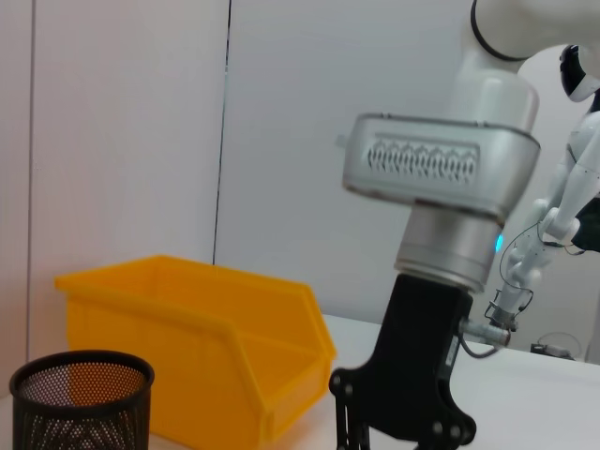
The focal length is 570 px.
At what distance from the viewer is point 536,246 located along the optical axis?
189.3 centimetres

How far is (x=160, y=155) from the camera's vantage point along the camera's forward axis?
73.6 cm

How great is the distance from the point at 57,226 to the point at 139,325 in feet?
0.550

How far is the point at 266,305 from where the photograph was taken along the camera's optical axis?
56.0 centimetres

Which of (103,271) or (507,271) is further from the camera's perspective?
(507,271)

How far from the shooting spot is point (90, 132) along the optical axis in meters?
0.599

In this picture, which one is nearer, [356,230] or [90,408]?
[90,408]

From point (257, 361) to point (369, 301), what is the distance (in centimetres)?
35.0

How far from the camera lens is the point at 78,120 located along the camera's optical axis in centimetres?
58.0

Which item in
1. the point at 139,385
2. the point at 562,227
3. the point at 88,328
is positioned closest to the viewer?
the point at 139,385

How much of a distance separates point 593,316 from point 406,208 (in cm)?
184.0

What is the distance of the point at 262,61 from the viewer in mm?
875

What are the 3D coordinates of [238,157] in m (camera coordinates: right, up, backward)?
(-0.087, 0.110, -0.901)

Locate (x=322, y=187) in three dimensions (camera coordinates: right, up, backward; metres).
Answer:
(0.043, 0.061, -0.877)

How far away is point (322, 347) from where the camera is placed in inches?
21.07

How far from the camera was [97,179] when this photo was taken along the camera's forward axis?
0.619 meters

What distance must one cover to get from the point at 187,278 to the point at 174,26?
33.9 cm

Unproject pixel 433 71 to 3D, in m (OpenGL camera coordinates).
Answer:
(0.200, 0.223, -0.823)

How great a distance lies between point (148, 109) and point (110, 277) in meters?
0.241

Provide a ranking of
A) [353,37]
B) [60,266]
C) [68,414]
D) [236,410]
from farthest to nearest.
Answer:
[353,37]
[60,266]
[236,410]
[68,414]

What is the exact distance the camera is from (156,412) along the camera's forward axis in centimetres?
47.9

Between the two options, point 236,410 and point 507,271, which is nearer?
point 236,410

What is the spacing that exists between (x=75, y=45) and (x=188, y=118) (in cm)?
24.3
